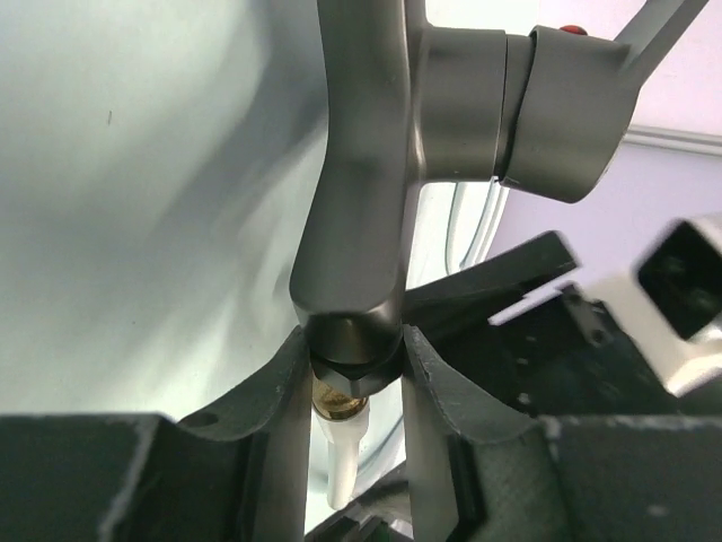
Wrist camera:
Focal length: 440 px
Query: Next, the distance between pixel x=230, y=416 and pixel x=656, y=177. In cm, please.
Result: 95.8
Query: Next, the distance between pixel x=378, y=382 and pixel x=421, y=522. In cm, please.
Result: 5.2
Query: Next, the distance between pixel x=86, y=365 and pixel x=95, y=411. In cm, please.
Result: 1.5
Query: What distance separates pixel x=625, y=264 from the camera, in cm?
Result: 80.4
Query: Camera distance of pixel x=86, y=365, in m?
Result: 0.115
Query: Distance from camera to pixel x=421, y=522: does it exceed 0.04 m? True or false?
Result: True
